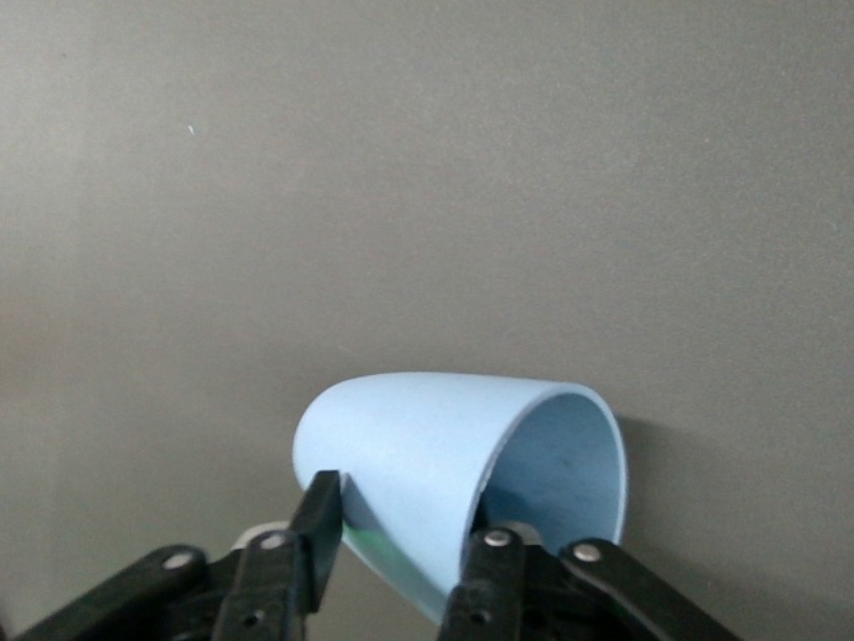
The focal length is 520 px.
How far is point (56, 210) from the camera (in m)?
0.414
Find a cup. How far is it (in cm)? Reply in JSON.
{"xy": [429, 448], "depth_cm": 13.3}
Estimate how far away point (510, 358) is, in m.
0.208
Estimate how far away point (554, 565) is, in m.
0.114
